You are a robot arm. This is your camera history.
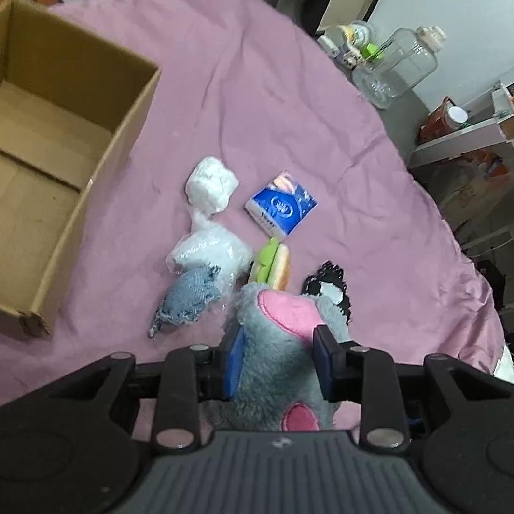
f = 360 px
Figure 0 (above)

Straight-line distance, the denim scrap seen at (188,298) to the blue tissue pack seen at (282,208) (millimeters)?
155 millimetres.

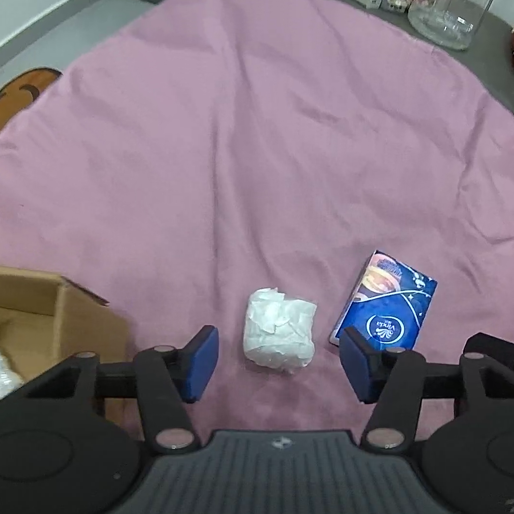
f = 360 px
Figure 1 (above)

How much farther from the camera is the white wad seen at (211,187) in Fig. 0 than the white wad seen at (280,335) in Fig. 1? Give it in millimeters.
106 millimetres.

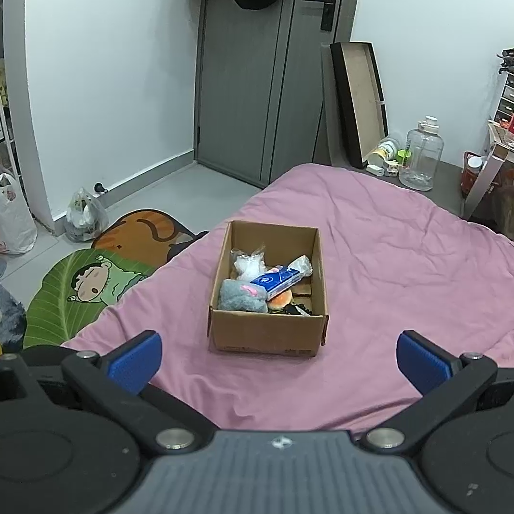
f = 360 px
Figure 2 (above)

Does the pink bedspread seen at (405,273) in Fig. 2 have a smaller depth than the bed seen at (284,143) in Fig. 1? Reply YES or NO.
NO.

